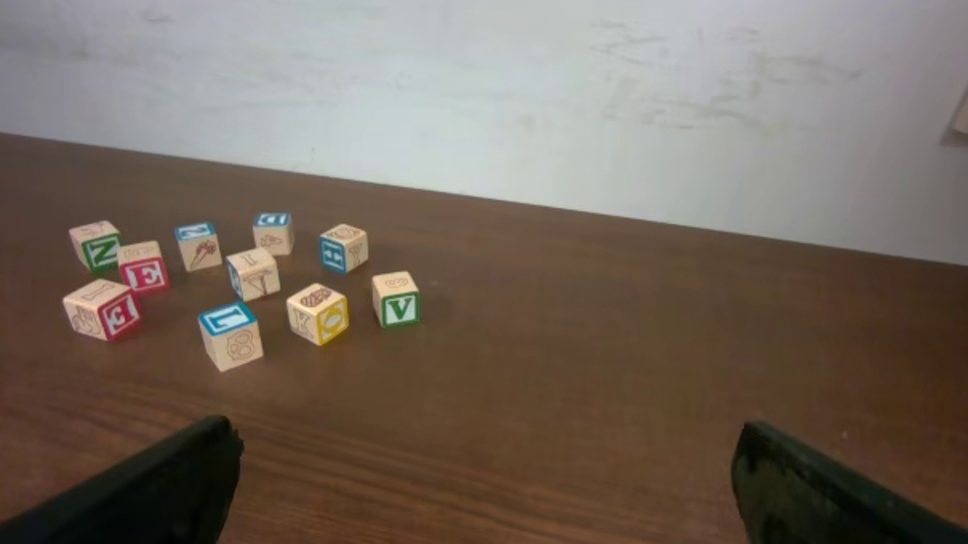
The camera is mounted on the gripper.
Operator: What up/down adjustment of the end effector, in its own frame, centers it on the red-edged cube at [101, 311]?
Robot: 4 in down.
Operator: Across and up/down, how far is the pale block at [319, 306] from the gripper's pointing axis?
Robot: 5 in left, 5 in down.
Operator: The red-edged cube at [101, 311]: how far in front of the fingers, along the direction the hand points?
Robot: Roughly 9 in.
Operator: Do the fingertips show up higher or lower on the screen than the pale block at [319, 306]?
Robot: Lower.
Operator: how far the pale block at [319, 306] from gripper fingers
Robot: Roughly 12 in.
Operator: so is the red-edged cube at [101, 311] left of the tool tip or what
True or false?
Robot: True.
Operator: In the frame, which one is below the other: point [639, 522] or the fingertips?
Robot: Point [639, 522].
